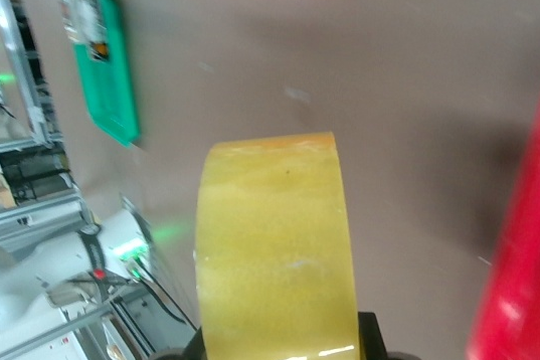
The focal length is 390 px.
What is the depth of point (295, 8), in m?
0.426
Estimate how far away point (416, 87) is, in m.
0.350
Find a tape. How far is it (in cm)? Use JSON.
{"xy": [277, 299], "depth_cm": 12.2}
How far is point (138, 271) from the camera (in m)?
1.099
